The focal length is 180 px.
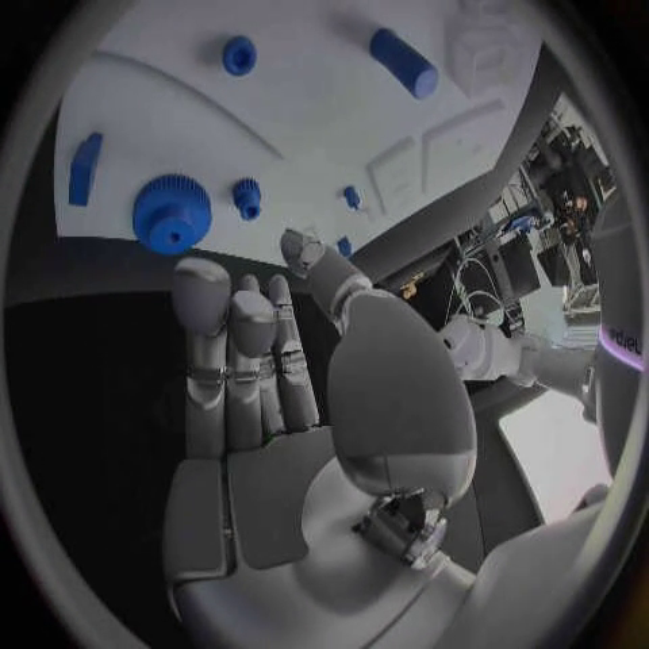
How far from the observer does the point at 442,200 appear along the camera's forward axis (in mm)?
259

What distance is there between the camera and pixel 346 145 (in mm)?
120

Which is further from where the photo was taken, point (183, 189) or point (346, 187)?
point (346, 187)

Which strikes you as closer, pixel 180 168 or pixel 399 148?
pixel 180 168

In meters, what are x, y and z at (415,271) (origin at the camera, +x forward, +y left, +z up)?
(1.304, -0.763, 0.336)

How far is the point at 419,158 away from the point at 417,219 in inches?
6.85

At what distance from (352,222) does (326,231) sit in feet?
0.126

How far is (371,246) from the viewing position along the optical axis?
0.356 meters

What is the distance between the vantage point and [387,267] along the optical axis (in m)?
0.561

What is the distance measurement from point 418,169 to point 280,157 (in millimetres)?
162

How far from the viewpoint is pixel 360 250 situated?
353 millimetres

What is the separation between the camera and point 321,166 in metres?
0.134

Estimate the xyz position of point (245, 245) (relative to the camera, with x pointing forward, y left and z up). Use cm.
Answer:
(18.7, 8.3, 7.1)

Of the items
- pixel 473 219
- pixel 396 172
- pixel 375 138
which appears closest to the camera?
pixel 375 138

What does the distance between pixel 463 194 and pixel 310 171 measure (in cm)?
32.2

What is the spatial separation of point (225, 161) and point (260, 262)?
0.147 m

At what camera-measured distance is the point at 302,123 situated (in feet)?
0.301

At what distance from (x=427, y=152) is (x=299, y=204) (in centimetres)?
15.0

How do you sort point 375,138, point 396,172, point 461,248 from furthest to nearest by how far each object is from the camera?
point 461,248
point 396,172
point 375,138

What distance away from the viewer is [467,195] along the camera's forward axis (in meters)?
0.261

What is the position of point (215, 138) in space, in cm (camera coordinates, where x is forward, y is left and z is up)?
(7.7, 6.3, 9.0)

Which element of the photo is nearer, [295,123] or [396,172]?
[295,123]

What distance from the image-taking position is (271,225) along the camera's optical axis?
178 mm
